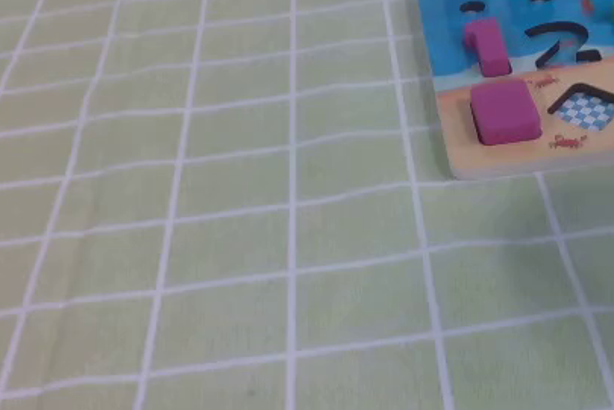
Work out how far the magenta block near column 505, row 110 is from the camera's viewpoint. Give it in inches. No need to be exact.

14

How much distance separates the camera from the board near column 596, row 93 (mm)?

381

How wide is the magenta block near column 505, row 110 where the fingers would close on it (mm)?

25

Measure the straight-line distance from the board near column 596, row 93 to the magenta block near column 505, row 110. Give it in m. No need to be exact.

0.04

